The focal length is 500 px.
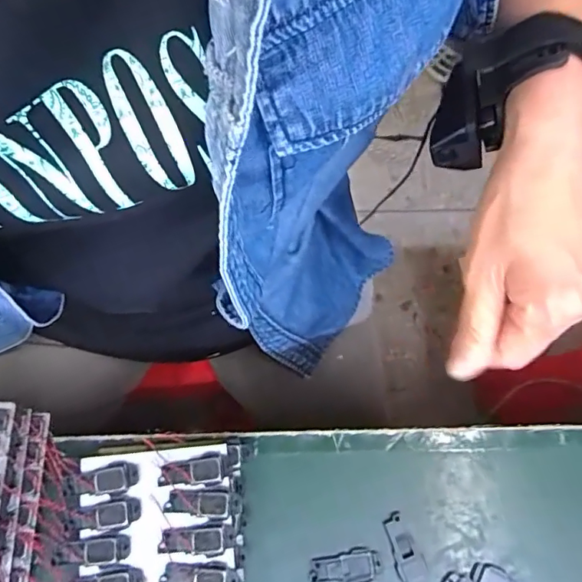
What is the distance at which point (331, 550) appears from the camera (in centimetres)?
28.0

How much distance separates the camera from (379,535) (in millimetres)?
283

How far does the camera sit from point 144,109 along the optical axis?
7.16 inches

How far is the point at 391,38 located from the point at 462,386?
0.906 meters

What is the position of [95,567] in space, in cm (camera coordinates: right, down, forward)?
(-10.2, 14.4, 25.7)

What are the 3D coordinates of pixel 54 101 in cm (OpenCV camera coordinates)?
(-8.0, -6.4, 16.9)

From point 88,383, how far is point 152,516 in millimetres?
276

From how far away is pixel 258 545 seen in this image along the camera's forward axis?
27.7 cm

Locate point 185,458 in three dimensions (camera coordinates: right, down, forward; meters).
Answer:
(-0.059, 0.093, 0.276)

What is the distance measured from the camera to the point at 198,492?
268 mm

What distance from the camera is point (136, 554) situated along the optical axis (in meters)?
0.260

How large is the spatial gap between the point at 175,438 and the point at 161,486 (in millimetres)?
28

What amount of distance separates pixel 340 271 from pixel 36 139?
1.099 ft

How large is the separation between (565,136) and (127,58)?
20.5cm

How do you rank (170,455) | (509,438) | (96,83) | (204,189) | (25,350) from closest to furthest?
1. (96,83)
2. (204,189)
3. (170,455)
4. (509,438)
5. (25,350)

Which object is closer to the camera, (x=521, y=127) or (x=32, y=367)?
(x=521, y=127)

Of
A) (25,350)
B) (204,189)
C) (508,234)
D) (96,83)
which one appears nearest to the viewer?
(96,83)

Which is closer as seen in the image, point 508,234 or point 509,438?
point 508,234

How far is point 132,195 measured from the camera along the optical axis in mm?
209

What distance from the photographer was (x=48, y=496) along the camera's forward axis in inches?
10.89

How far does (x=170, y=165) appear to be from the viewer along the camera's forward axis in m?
0.198

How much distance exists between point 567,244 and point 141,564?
0.874 feet

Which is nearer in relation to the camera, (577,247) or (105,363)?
(577,247)
